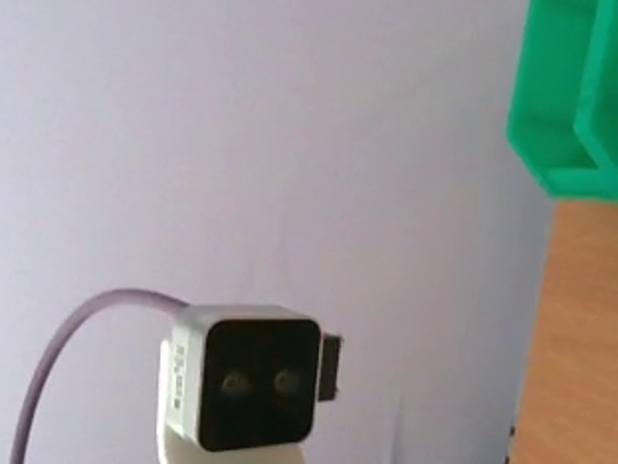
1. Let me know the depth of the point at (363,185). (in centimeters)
70.6
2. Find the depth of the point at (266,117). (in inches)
27.1
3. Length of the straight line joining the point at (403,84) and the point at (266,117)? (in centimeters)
12.6
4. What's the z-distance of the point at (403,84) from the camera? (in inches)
27.9
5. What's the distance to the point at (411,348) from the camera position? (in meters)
0.723
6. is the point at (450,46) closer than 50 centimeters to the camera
No
